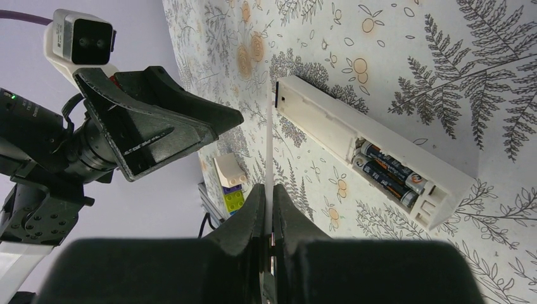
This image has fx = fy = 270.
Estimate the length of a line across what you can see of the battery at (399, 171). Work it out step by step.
Actual size ≈ 4.3 cm
Edge pixels: (361, 146), (424, 187)
Apparent size = sqrt((424 - 361)^2 + (187 - 146)^2) = 75 px
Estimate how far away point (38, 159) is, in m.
0.26
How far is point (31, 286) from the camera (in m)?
0.70
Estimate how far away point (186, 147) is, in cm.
22.8
